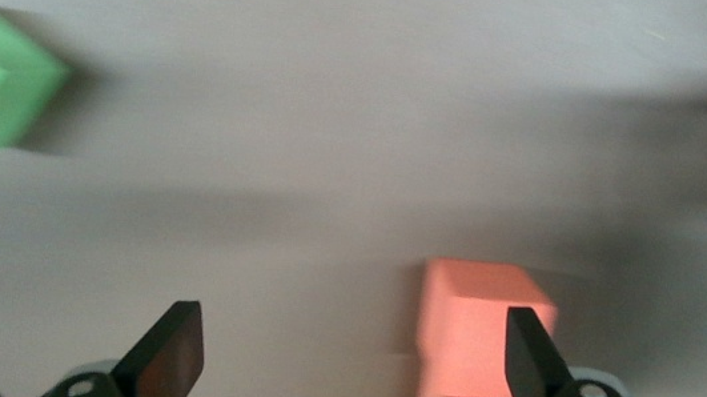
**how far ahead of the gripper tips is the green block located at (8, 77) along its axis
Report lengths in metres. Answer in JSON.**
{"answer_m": 0.105}

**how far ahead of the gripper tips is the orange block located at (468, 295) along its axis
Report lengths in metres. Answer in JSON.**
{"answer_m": 0.124}

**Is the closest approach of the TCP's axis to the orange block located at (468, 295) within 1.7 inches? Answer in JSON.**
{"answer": false}

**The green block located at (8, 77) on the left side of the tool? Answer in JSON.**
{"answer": true}

